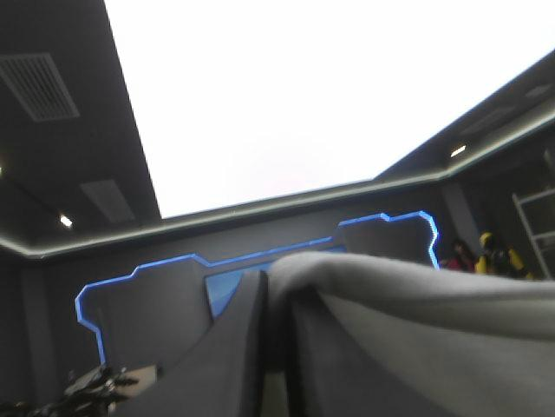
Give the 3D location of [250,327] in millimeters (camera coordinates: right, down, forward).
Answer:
(-5, 28, 86)

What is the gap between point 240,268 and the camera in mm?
5137

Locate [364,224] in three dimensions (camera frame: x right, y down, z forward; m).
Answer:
(1.140, 0.471, 5.394)

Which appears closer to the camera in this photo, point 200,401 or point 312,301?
point 200,401

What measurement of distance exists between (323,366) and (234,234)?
5.265 metres

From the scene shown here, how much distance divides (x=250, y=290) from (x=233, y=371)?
0.031 meters

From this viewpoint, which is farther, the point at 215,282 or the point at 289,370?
the point at 215,282

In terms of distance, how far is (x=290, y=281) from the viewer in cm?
10.5

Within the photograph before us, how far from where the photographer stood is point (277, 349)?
0.361ft

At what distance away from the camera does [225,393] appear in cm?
6.4

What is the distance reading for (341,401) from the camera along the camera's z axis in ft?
0.202

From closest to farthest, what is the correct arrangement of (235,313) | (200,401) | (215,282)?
(200,401) → (235,313) → (215,282)

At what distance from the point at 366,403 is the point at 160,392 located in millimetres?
30

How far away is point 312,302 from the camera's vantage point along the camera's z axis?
0.096 metres

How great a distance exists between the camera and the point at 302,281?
0.343 feet

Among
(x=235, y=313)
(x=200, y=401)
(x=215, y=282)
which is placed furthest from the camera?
(x=215, y=282)

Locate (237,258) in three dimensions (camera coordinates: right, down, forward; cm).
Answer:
(-44.3, 85.9, 515.7)

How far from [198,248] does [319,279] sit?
5.221 m

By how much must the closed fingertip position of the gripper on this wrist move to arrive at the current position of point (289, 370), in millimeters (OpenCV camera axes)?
(2, 10, -21)

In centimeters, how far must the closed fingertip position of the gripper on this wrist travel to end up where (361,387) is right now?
5.6

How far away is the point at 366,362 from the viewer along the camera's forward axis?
74 mm

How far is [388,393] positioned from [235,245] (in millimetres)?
5230

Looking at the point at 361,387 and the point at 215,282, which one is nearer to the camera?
the point at 361,387

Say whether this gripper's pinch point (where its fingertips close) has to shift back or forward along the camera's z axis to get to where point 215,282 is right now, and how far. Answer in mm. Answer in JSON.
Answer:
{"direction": "forward", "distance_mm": 4923}

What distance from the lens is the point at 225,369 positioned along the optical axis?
0.071m
